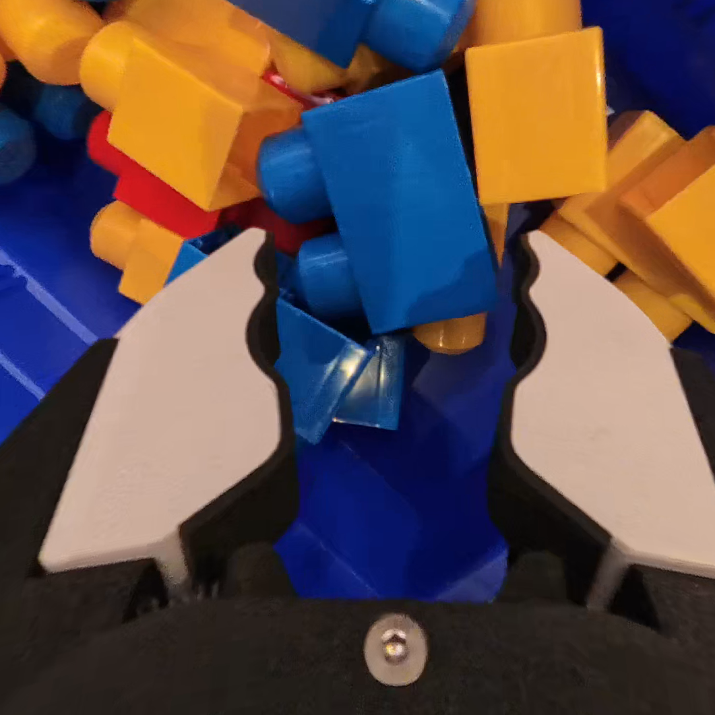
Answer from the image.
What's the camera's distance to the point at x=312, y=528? around 21.3 cm
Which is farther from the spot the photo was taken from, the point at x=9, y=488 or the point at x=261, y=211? the point at x=261, y=211
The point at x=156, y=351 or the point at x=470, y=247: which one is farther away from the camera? the point at x=470, y=247
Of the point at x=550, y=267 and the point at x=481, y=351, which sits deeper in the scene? the point at x=481, y=351
